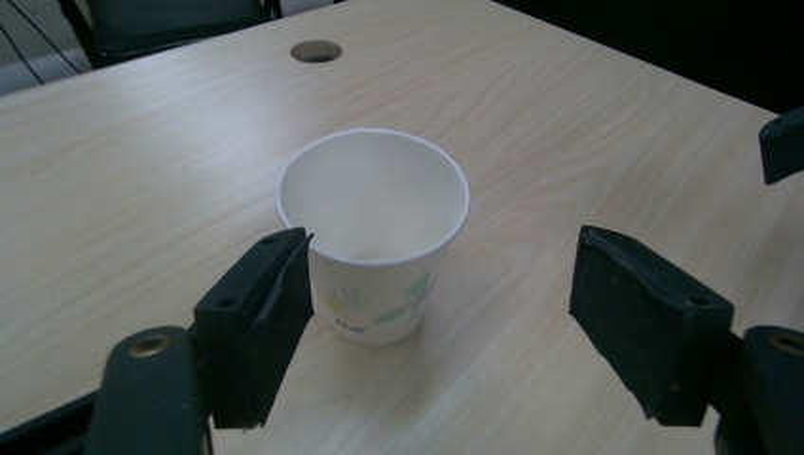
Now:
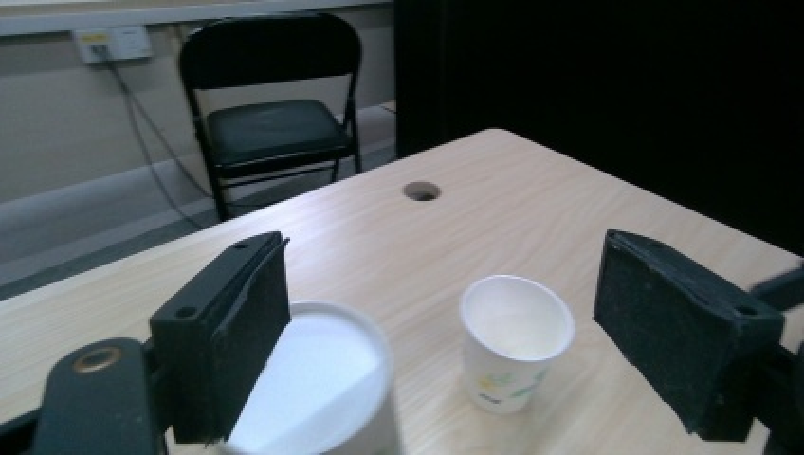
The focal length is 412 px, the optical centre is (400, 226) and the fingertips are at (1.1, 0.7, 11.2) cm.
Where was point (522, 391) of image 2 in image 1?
[395, 313]
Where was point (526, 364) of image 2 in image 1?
[387, 270]
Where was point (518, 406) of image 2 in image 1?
[403, 333]
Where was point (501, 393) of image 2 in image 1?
[360, 318]
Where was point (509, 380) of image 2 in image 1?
[360, 298]
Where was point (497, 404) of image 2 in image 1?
[361, 333]
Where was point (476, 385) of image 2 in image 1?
[327, 308]
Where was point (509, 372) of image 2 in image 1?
[357, 286]
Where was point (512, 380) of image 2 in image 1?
[366, 298]
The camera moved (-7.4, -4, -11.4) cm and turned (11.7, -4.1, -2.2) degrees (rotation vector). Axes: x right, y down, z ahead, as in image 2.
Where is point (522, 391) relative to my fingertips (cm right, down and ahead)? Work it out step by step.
Match in image 1: (395, 313)
Lens distortion: small
With the camera's turn undone = (395, 313) rotated by (-11.7, 4.1, 2.2) degrees = (420, 407)
Shift in x = 420 − 522 = -102 px
Pixels from centre = 420 − 400 = 20 px
Depth = (focal length × move right − pixels from centre × move ahead) / shift = (412 × (-7.4) − 20 × (-11.4)) / (-102) = (-3048.8 − (-228)) / (-102) = -2820.8 / (-102) = 27.7 cm
Right of the camera = (x − centre x) × depth / focal length = (522 − 400) × 27.7 / 412 = 8.2 cm
Down from the camera = (y − centre y) × depth / focal length = (391 − 226) × 27.7 / 412 = 11.1 cm
From the fingertips = (right, down, depth) − fingertips = (8.2, 11.1, 27.7) − (1.1, 0.7, 11.2) = (7.1, 10.4, 16.5) cm
Between the fingers? no
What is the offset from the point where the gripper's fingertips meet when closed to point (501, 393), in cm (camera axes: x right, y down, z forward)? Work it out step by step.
Match in image 1: (360, 318)
Lens distortion: small
With the camera's turn undone = (360, 318) rotated by (-11.7, 4.1, 2.2) degrees = (383, 410)
Shift in x = 383 − 501 = -118 px
Pixels from centre = 383 − 400 = -17 px
Depth = (focal length × move right − pixels from centre × move ahead) / shift = (412 × (-7.4) − (-17) × (-11.4)) / (-118) = (-3048.8 − 193.8) / (-118) = -3242.6 / (-118) = 27.5 cm
Right of the camera = (x − centre x) × depth / focal length = (501 − 400) × 27.5 / 412 = 6.7 cm
Down from the camera = (y − centre y) × depth / focal length = (393 − 226) × 27.5 / 412 = 11.1 cm
From the fingertips = (right, down, depth) − fingertips = (6.7, 11.1, 27.5) − (1.1, 0.7, 11.2) = (5.6, 10.4, 16.3) cm
Between the fingers? no
